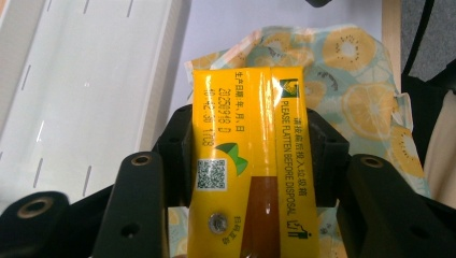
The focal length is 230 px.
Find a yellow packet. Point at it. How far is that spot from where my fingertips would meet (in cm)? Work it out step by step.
Where the fingertips would meet: pixel (238, 118), depth ≈ 10.8 cm
Yellow packet: pixel (252, 217), depth ≈ 8.2 cm
Forward = object depth - fingertip depth = 8.2 - 10.8 = -2.6 cm
Right of the fingertips ≈ 0.4 cm
Down from the fingertips ≈ 3.6 cm
Distance = sqrt(forward^2 + right^2 + down^2) = sqrt((-2.6)^2 + 0.4^2 + 3.6^2) = 4.5 cm
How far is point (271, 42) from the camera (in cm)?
22.9
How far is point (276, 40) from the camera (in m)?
0.229
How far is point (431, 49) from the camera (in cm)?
95.6
